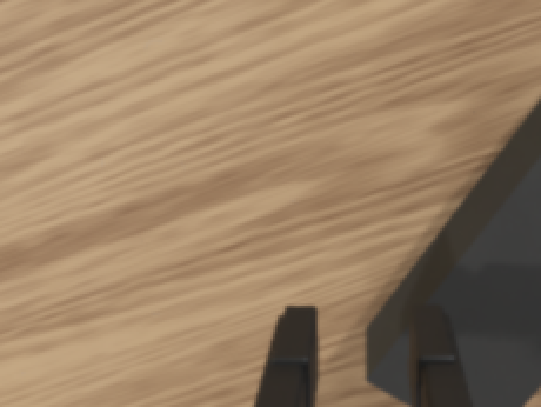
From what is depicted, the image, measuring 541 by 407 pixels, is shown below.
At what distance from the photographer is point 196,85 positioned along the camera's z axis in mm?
174

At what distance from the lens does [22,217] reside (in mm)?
201

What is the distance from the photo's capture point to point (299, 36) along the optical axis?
16.2cm

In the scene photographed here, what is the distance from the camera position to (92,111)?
0.602 ft

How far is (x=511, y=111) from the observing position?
157 mm
